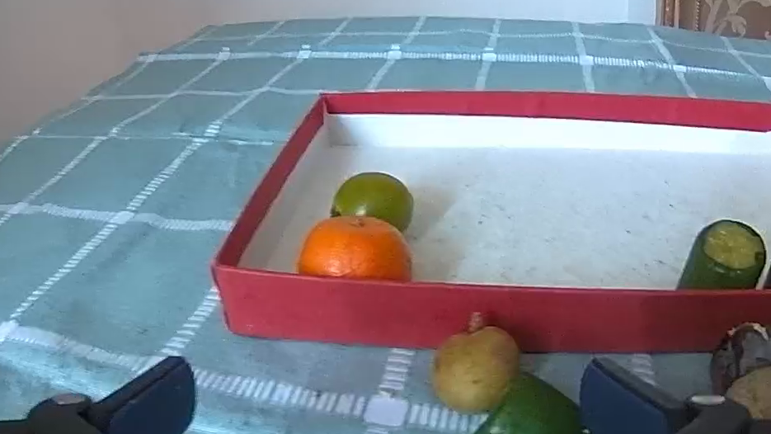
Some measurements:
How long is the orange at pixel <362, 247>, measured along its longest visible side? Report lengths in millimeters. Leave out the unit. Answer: 40
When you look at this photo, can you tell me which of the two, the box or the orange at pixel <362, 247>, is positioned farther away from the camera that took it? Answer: box
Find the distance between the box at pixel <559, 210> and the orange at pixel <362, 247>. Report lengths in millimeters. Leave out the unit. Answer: 127
